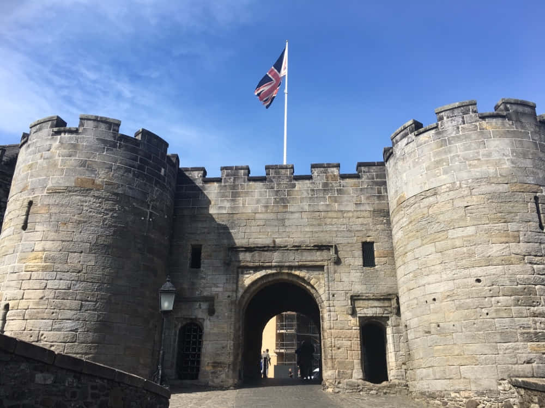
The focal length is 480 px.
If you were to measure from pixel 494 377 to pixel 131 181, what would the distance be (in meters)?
9.22

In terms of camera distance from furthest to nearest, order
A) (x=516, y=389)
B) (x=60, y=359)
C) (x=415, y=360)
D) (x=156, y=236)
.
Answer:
(x=156, y=236) > (x=415, y=360) > (x=516, y=389) > (x=60, y=359)

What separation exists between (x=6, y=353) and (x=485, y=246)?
881cm

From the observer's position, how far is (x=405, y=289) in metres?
11.6

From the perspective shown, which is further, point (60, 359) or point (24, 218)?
point (24, 218)

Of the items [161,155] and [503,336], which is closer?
[503,336]

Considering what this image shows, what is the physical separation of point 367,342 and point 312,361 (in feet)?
16.1

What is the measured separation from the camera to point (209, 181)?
47.5 ft

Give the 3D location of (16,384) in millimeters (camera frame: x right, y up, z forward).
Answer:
(-2633, -1861, 4969)

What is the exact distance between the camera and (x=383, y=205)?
1370 cm

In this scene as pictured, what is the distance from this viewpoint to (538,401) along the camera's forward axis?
823cm

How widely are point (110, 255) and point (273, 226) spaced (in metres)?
4.52

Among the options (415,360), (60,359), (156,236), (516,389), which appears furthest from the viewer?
(156,236)

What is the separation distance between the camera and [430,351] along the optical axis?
33.7 feet

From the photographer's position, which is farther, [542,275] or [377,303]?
[377,303]

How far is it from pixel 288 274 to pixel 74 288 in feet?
17.9

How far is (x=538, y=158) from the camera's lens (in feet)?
35.3

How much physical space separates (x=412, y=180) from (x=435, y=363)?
14.1 feet

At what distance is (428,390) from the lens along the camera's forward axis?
1016 cm

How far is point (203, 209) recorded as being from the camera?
1416 centimetres

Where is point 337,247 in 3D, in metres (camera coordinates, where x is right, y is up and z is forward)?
(1.77, -1.19, 13.28)

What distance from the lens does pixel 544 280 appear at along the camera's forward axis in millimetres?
9539

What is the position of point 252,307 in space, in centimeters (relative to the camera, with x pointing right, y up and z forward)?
(-69, -352, 1639)
